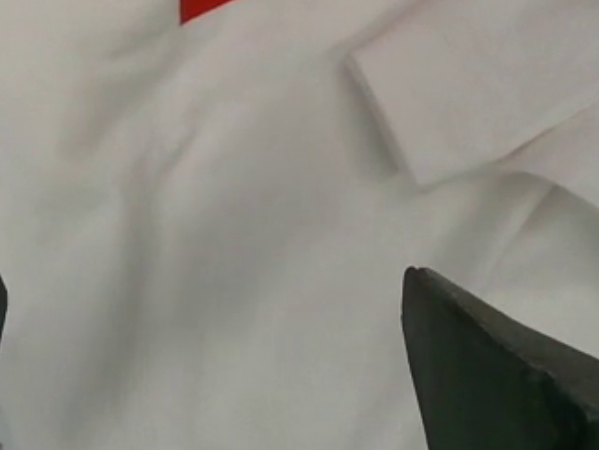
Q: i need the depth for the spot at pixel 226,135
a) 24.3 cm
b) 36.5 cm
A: a
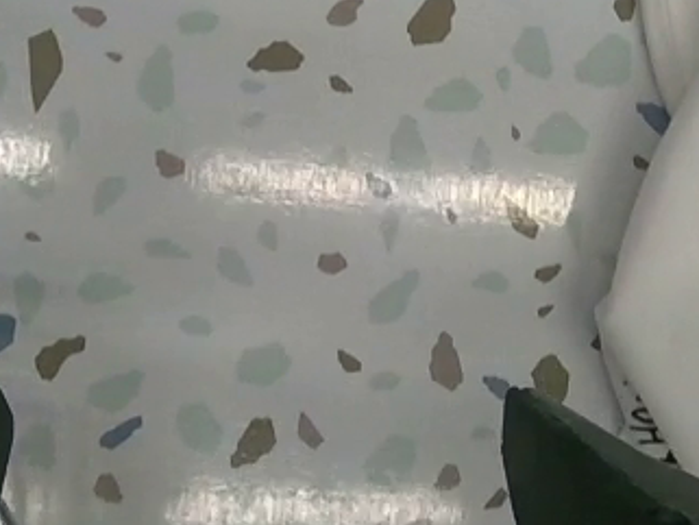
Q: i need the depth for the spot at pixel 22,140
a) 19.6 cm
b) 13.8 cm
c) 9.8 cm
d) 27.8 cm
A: d
